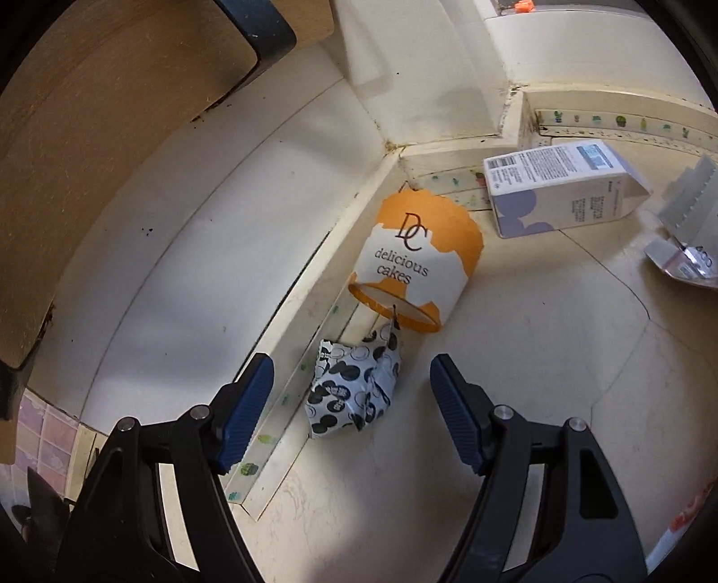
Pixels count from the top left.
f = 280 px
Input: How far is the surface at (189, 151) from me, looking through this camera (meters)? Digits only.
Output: 0.107
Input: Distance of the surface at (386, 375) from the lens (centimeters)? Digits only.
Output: 12.2
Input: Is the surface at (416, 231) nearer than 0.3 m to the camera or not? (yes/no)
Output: Yes
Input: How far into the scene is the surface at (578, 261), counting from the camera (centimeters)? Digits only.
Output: 11.3
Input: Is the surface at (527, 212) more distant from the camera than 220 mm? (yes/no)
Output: No
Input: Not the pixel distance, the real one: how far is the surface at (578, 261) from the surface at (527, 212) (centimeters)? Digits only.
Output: 4.0
